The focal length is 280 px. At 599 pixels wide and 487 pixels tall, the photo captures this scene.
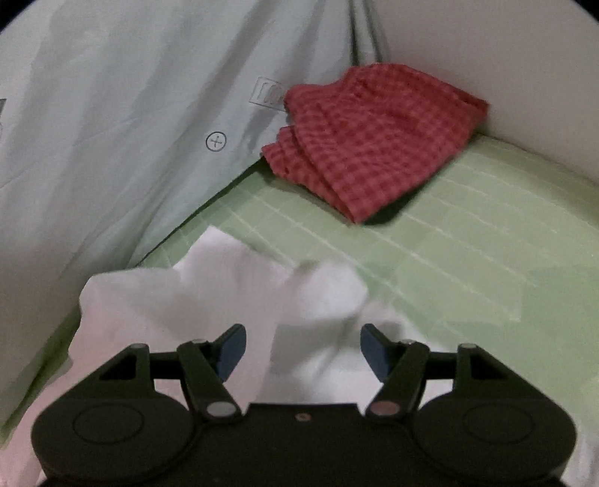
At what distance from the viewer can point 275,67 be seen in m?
0.291

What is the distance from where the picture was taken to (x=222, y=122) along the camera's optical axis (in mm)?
293

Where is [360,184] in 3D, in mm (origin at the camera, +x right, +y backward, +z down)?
(50, -250, -69)

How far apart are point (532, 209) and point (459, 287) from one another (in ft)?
0.430

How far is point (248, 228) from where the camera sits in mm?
325

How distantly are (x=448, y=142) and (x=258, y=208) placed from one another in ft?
0.809

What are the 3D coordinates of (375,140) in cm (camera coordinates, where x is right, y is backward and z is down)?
(7.4, -27.7, -12.8)

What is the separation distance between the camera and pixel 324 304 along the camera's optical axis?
22.2 centimetres

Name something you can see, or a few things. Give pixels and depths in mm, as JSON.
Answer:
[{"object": "green sheet", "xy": [467, 243], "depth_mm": 215}, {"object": "folded red checked cloth", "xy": [374, 139], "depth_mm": 277}, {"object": "pale printed curtain", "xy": [112, 112], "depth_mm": 194}]

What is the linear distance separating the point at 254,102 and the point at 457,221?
0.270 meters

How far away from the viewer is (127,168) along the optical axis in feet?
0.774

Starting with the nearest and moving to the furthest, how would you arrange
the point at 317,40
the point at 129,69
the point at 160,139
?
the point at 129,69
the point at 160,139
the point at 317,40

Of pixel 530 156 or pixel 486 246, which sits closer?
pixel 486 246

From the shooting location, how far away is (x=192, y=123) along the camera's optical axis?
0.265 meters

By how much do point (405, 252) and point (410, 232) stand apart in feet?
0.083

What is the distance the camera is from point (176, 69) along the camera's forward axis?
0.700 feet

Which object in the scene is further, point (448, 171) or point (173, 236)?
point (173, 236)

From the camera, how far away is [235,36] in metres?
0.231
